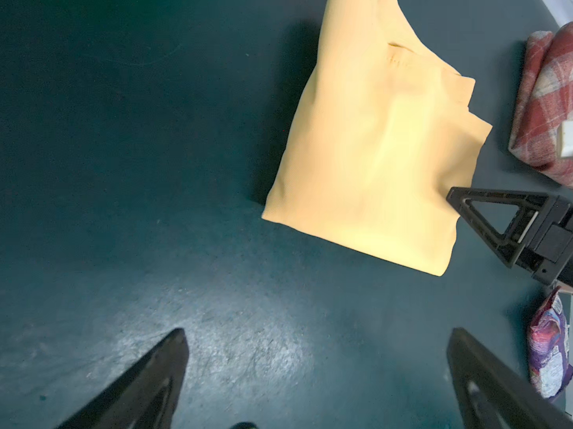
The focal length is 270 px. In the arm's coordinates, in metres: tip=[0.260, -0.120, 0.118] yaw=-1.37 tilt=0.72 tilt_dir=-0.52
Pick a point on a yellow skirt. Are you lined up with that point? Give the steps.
Yellow skirt: at (376, 152)
Spot straight below the gripper: (235, 279)
Gap right in the image ≈ 0.098 m
Gap up in the image ≈ 0.090 m
Image right, in the arm's axes = (cos(yaw), sin(yaw)) = (cos(-1.37), sin(-1.37)) = (0.199, -0.980)
Image up, in the arm's axes = (-sin(yaw), cos(yaw)) = (0.980, 0.199)
Move = gap right × image right + gap up × image up = 0.098 × (0.199, -0.980) + 0.090 × (0.980, 0.199) = (0.108, -0.078) m
Goal = tip + move = (0.260, -0.120) + (0.108, -0.078) = (0.368, -0.198) m
Distance to move = √(0.108² + (-0.078)²) = 0.133 m
Lined up (within 0.02 m)? 0.133 ≥ 0.02, so no
